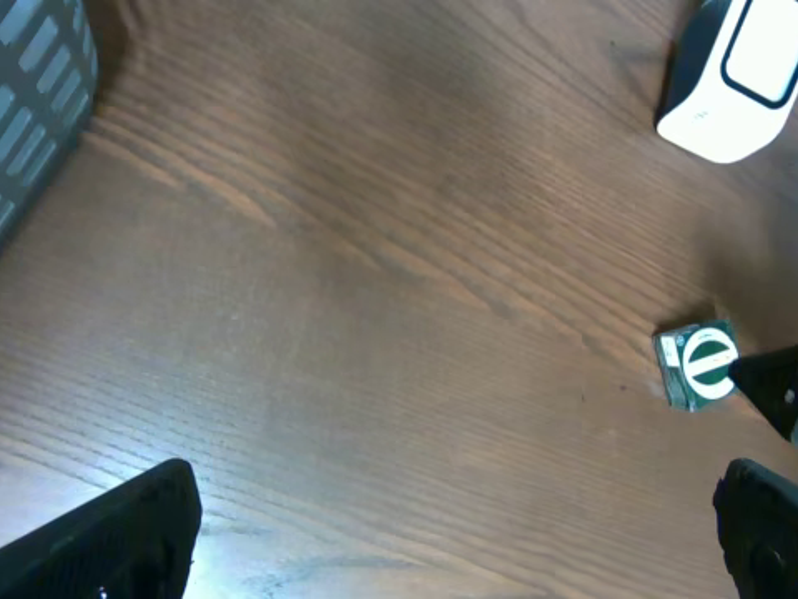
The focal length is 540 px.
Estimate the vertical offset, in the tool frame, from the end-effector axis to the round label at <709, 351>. The up/down offset of the round label at <709, 351> from the tool axis, in the gripper's frame, is 156 millimeters down.
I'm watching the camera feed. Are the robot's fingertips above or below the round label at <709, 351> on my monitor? The robot's fingertips appear below the round label at <709, 351> in the picture.
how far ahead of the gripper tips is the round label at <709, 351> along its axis Estimated 303 millimeters.
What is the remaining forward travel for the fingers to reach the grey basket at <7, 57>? I'd say 149 millimeters.
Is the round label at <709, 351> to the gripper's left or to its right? The round label at <709, 351>? right.
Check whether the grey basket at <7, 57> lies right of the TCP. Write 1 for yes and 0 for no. 0
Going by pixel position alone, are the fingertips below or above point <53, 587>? The fingertips appear above point <53, 587> in the image.
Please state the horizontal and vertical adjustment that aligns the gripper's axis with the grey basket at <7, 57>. It's 166 millimeters to the left and 66 millimeters up in the gripper's frame.
